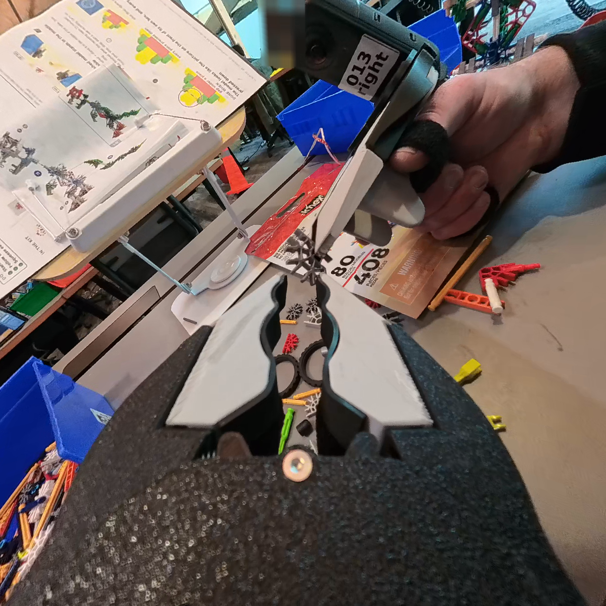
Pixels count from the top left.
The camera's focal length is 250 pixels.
Query: Range to pixel (x=83, y=253)?
1: 28.6 centimeters
2: 41.4 centimeters
Result: 1
Query: Can you tell me which is farther away, pixel (x=41, y=358) or pixel (x=346, y=239)?
1: pixel (x=346, y=239)
2: pixel (x=41, y=358)
Result: 2
Query: From the camera's point of view, which is nearer: pixel (x=86, y=124) or pixel (x=510, y=162)?
1: pixel (x=86, y=124)
2: pixel (x=510, y=162)
Result: 2
Query: How far off is pixel (x=169, y=398) from whoever took this picture?
1: 6.9 centimeters
2: 22.6 centimeters
3: 12.5 centimeters
Result: 1
Query: Taking 43 centimeters as the threshold, is pixel (x=564, y=220) beyond it from the camera?
1: Yes
2: No
Result: 2
Query: How much is the distance from pixel (x=86, y=124) to pixel (x=169, y=398)?
1: 14.1 centimeters
2: 23.7 centimeters
3: 40.0 centimeters
Result: 3
